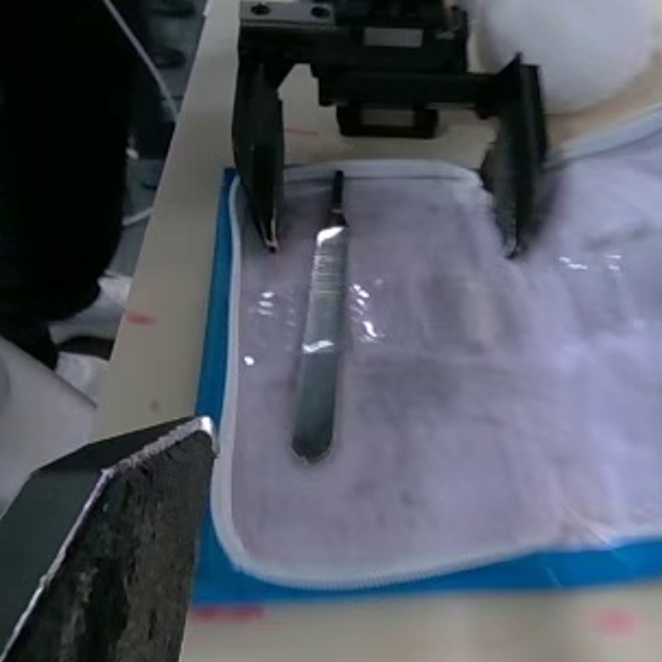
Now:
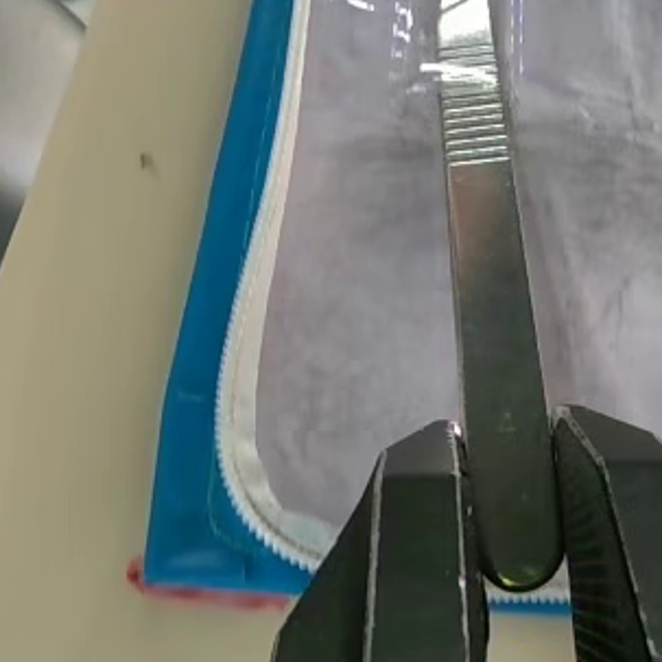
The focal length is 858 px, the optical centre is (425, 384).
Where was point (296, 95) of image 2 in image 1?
[235, 359]
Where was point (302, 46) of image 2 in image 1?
[236, 336]
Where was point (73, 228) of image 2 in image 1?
hidden
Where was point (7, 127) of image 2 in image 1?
[23, 462]
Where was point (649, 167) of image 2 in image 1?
[438, 363]
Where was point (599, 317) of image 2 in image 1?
[420, 439]
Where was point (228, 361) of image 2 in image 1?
[215, 492]
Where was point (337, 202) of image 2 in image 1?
[265, 407]
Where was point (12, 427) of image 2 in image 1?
hidden
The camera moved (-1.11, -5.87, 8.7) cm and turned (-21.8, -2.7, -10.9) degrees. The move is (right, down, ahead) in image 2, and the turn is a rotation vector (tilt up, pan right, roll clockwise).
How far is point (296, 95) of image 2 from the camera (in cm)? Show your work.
In image 1: (235, 359)
Lens distortion: small
Corrected for the turn = (235, 359) rotated by (21.8, 2.7, 10.9) degrees = (303, -21)
Parallax in y = -21 − 95 = -116 px
Pixels from centre = -21 − 384 = -405 px
Depth = (focal length × move down − pixels from centre × move ahead) ÷ parallax = (858 × (-5.87) − (-405) × 8.7) ÷ (-116) = (-5036.46 − (-3523.5)) ÷ (-116) = -1512.96 ÷ (-116) = 13.0 cm
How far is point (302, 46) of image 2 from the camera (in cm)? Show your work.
In image 1: (236, 336)
Lens distortion: small
Corrected for the turn = (236, 336) rotated by (21.8, 2.7, 10.9) degrees = (307, -48)
Parallax in y = -48 − 46 = -94 px
Pixels from centre = -48 − 384 = -432 px
Depth = (focal length × move down − pixels from centre × move ahead) ÷ parallax = (858 × (-5.87) − (-432) × 8.7) ÷ (-94) = (-5036.46 − (-3758.4)) ÷ (-94) = -1278.06 ÷ (-94) = 13.6 cm
